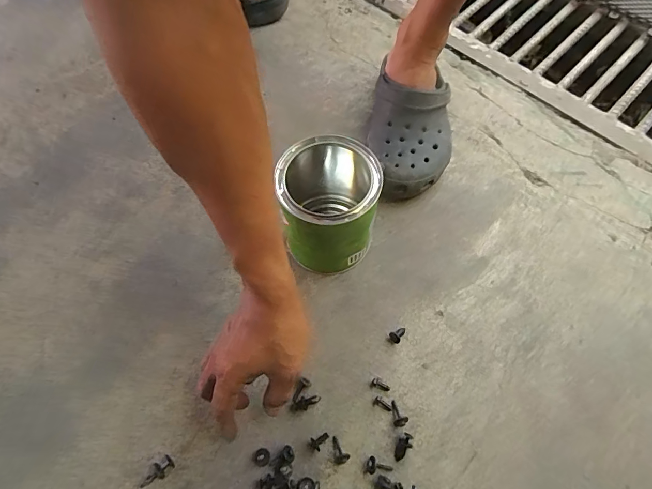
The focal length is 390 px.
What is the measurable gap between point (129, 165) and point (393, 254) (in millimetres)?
398

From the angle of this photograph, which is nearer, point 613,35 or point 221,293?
point 221,293

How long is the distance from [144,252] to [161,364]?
148 mm

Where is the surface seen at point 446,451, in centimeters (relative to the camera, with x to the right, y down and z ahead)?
(12.4, 21.2, 40.1)

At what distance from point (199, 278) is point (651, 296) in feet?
1.794

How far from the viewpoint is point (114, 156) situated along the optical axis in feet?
1.887

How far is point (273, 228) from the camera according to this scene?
1.038ft

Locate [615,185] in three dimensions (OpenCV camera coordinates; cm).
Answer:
(40.7, -8.3, 55.0)

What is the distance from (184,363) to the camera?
1.465 ft

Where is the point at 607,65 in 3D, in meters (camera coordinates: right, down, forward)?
(0.505, -0.320, 0.700)

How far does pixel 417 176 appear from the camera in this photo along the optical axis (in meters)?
0.503

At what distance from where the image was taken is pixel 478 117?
0.611 m

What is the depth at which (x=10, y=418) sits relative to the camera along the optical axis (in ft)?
1.403

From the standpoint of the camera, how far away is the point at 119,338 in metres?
0.462

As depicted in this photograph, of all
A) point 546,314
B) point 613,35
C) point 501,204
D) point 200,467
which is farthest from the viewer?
point 613,35

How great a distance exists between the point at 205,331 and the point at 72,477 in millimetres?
190

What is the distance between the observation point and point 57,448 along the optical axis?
0.413 m

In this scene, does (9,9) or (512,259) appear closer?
(512,259)

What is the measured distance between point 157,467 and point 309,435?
0.155 meters

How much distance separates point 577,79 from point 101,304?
0.837 meters

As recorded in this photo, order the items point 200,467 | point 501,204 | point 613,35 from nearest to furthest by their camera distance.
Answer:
point 200,467 → point 501,204 → point 613,35

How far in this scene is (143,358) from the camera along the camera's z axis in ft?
1.475
